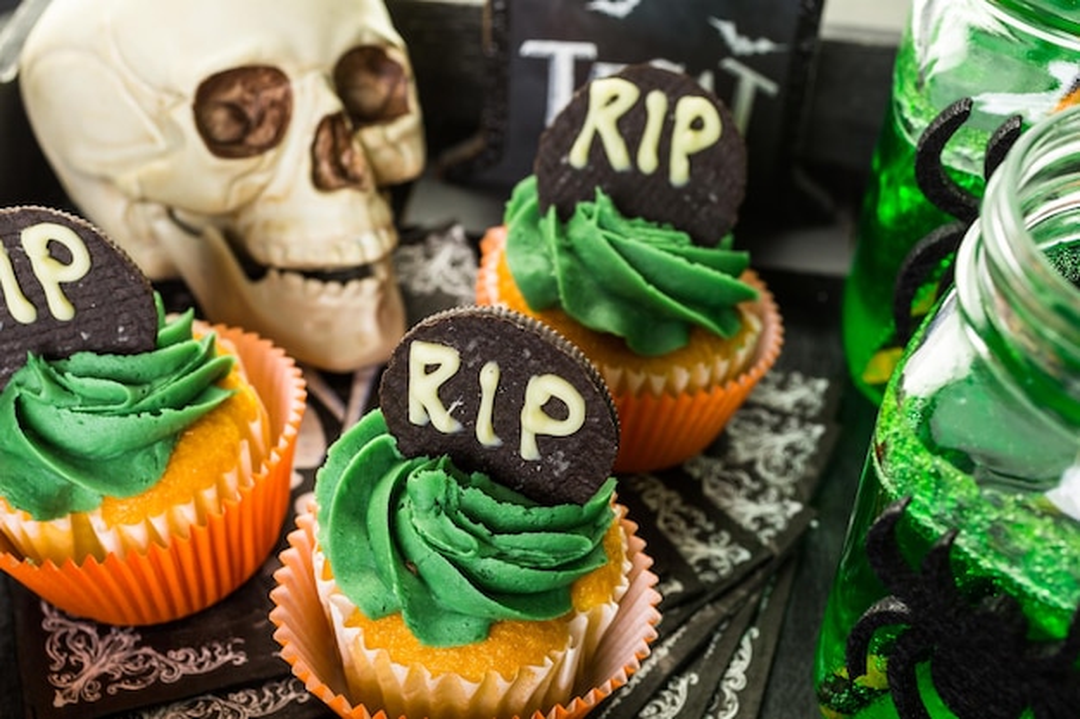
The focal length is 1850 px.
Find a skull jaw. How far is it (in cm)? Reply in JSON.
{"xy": [294, 304], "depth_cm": 43.7}
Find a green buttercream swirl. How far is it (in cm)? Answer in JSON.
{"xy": [447, 538], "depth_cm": 35.0}
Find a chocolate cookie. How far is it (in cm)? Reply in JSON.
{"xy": [502, 402], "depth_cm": 35.1}
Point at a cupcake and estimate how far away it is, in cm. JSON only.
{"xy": [642, 259], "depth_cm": 40.4}
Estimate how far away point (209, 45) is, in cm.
40.9
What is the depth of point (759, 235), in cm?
50.0
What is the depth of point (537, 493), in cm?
35.8
